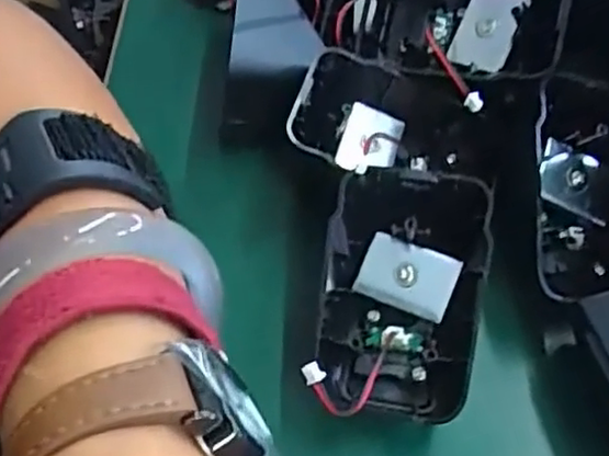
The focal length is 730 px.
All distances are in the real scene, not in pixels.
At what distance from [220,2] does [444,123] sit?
12.6 centimetres

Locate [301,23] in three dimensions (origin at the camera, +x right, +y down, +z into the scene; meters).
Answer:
(-0.001, -0.074, 0.262)

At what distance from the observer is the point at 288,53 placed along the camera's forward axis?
0.252m

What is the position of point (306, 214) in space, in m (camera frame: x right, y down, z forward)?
(0.001, -0.005, 0.246)

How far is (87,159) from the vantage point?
171mm

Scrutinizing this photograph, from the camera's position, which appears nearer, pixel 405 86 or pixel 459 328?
pixel 459 328

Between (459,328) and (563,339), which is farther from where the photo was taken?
(563,339)

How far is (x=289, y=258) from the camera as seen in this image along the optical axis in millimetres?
235

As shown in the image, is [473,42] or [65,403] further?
[473,42]

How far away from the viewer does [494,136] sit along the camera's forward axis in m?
0.237

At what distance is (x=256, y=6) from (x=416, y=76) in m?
0.061

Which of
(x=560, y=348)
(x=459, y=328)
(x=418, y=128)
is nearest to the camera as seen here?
(x=459, y=328)

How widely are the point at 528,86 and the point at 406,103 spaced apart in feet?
0.134

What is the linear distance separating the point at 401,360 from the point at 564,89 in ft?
0.319

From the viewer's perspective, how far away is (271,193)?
0.256 meters

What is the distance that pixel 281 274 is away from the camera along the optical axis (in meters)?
0.232

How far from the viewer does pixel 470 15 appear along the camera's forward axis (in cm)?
25.1

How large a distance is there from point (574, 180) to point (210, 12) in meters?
0.171

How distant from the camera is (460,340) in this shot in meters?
0.200

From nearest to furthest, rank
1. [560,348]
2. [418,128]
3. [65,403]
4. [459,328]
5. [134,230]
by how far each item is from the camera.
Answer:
[65,403]
[134,230]
[459,328]
[560,348]
[418,128]

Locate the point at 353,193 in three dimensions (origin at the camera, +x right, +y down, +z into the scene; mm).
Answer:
(15, -10, 215)

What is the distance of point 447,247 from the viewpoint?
21.4 cm
